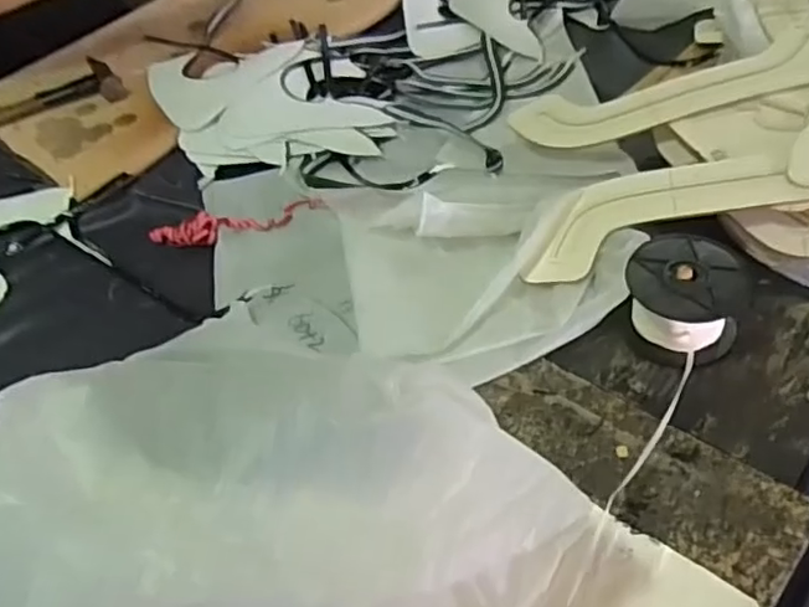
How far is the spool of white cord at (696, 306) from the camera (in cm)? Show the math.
Edges: (676, 232), (676, 364)
Actual span ≈ 10.9 cm
Apparent span = 364 − 232 = 132 px
Focal length ≈ 710 px
Depth = focal length × actual span ÷ apparent span = 710 × 10.9 ÷ 132 = 58.6 cm
